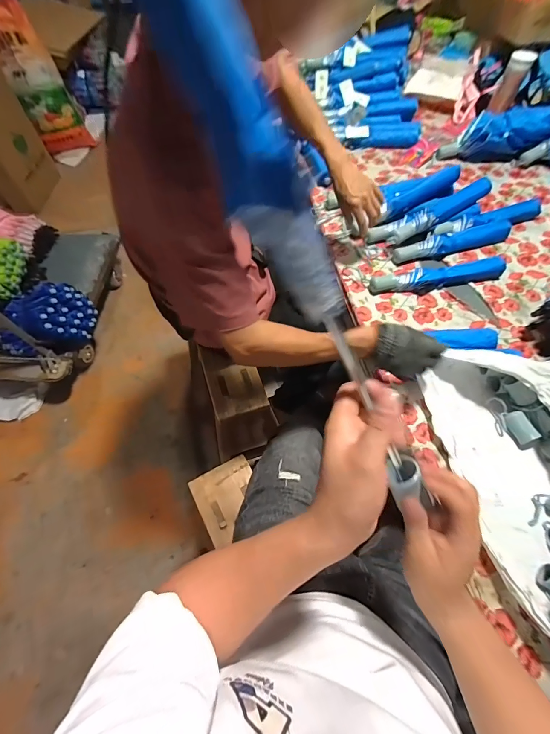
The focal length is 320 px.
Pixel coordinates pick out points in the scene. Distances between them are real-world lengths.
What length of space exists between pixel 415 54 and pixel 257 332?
5.604 feet

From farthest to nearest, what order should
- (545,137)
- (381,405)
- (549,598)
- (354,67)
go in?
(354,67) > (545,137) > (549,598) > (381,405)

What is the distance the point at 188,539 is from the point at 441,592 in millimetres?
1098

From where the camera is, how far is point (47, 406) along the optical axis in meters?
1.433

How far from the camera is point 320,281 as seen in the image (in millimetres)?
218

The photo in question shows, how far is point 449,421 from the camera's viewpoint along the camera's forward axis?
637mm

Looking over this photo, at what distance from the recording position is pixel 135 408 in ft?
4.680

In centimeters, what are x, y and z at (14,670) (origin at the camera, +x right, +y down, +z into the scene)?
(-82.3, 95.8, 96.3)

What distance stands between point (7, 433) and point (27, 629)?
765mm

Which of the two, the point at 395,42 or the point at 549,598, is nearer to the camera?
the point at 549,598

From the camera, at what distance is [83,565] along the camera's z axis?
44.82 inches

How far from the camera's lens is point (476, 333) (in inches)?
28.71

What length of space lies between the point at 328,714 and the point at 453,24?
2261mm

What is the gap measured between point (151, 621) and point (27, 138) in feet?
8.817

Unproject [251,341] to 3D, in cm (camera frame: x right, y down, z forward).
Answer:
(-3.7, -3.9, 49.7)

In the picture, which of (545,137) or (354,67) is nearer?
(545,137)

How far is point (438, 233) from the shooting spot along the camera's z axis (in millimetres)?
906

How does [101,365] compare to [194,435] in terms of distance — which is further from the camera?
[101,365]

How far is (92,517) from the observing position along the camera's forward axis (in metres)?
1.215

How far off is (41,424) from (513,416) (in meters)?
1.702

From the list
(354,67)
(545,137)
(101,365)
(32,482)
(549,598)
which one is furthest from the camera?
(101,365)

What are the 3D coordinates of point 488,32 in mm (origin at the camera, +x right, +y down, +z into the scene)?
(803, -1257, 1272)

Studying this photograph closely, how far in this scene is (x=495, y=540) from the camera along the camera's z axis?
55.6cm
